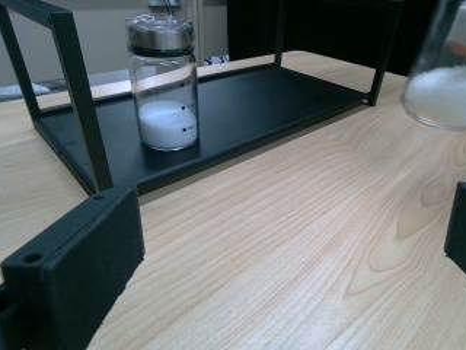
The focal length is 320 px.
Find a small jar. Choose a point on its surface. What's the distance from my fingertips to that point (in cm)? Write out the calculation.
Where the fingertips would meet: pixel (286, 196), depth ≈ 11.4 cm
Small jar: pixel (162, 64), depth ≈ 27.8 cm
Ahead = object depth - fingertip depth = 27.8 - 11.4 = 16.4 cm
Right of the fingertips ≈ -9.5 cm
Down from the fingertips ≈ -10.5 cm
Total distance = √(ahead² + right² + down²) = √(16.4² + (-9.5)² + (-10.5)²) = 21.7 cm
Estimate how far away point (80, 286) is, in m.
0.06
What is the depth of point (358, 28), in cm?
96.8
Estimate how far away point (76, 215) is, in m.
0.07
